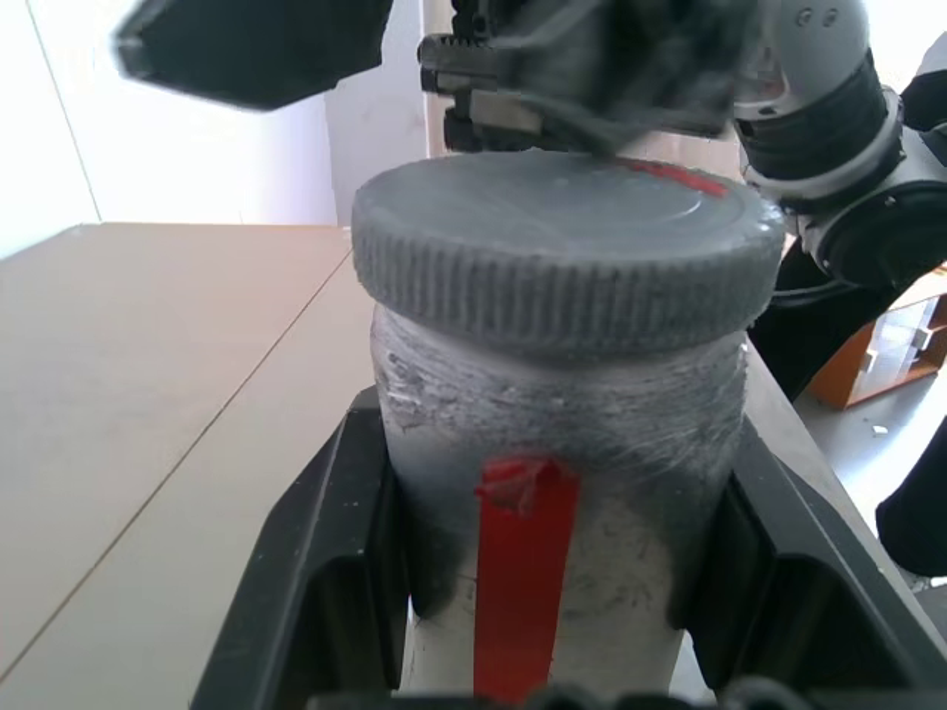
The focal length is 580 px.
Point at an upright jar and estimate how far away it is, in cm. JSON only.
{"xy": [557, 475], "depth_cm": 5.8}
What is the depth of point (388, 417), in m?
0.066
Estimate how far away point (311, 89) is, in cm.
10.3
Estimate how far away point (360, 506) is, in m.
0.062
